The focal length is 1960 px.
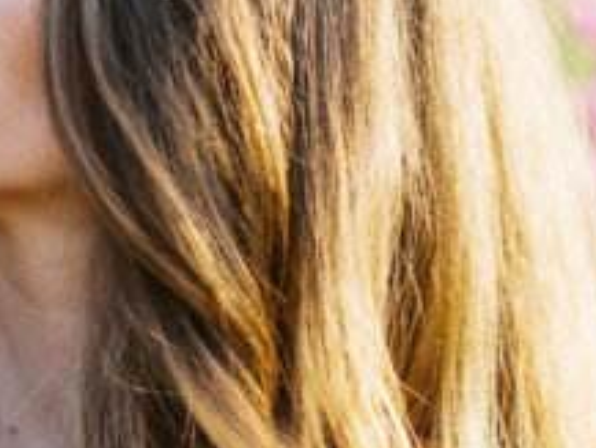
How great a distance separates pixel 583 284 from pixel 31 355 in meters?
0.63

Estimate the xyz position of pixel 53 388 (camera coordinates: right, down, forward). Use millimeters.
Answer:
(-278, 188, 2216)

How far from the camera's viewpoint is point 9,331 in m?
2.25

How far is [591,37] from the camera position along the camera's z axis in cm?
358

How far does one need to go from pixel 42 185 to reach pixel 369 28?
14.6 inches

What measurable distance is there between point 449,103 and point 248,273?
0.29 meters

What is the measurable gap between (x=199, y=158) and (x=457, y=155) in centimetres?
31

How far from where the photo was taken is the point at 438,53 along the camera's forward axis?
2.05 m

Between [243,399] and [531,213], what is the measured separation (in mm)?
428

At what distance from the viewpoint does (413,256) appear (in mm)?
2076

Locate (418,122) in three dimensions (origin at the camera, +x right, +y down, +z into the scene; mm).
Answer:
(124, -105, 2062)

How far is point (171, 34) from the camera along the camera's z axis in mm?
1906

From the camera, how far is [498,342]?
2.14 metres

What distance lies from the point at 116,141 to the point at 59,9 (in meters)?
0.14

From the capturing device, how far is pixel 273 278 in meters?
1.99

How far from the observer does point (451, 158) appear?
2.06 meters

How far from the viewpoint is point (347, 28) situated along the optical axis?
77.5 inches

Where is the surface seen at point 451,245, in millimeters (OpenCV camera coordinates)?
(157, 23, 2059)
